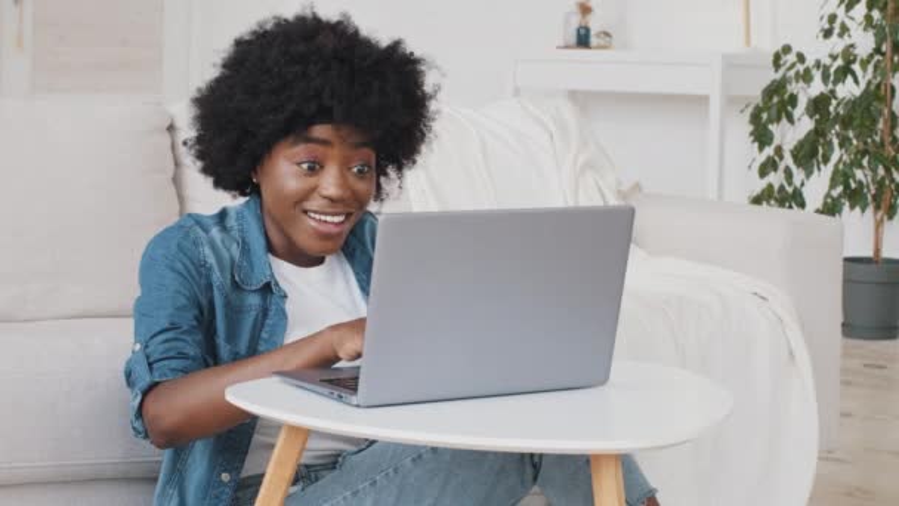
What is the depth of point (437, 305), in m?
1.429
